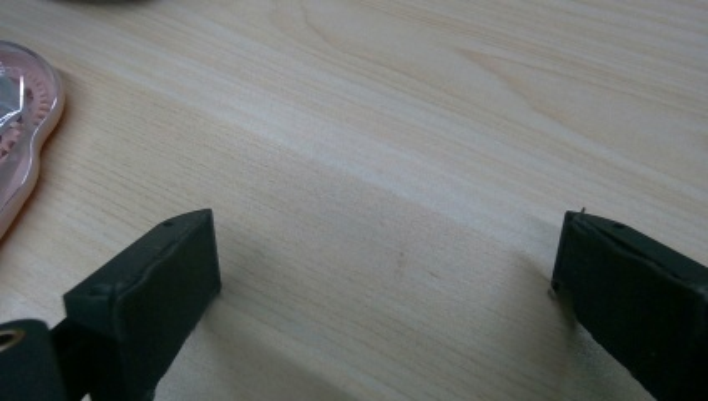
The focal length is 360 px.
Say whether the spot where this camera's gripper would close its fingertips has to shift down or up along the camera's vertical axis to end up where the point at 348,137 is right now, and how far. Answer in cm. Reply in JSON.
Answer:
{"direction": "up", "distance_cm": 2.7}

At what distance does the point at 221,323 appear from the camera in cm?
9.3

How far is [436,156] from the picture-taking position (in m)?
0.117

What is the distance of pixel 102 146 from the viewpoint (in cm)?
11.9

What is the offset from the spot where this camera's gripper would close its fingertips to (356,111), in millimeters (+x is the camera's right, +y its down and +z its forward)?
(-8, -37, 13)

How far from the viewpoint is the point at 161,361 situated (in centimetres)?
6.4

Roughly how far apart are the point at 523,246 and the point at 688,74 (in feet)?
0.334

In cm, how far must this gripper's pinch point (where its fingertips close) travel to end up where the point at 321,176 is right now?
2.3

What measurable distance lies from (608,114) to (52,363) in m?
0.158

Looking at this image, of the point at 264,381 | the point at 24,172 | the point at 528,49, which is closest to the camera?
the point at 264,381

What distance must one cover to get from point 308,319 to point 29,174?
95mm

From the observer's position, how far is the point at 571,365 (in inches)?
3.48

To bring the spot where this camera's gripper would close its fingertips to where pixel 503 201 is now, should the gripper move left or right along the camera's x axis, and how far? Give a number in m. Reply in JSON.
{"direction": "right", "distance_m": 0.036}

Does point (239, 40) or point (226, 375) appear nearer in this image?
point (226, 375)

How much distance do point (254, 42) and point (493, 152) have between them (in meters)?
0.099

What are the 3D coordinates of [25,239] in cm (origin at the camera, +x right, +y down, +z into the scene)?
(-9.4, 1.1, 10.4)

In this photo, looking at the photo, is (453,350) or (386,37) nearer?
(453,350)

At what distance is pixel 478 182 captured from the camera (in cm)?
11.2

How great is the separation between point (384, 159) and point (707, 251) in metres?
0.095

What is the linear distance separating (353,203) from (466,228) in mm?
34

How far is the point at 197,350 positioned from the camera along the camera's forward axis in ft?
0.295

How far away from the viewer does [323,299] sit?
0.314 feet

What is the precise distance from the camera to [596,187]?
111mm

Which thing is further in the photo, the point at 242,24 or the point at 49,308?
the point at 242,24

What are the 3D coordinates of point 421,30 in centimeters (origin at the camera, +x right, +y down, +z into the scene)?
(2.7, -6.8, 14.5)

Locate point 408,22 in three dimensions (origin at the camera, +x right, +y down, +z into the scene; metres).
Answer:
(0.022, -0.073, 0.148)

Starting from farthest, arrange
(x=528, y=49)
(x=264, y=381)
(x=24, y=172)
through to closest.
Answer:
(x=528, y=49) → (x=24, y=172) → (x=264, y=381)
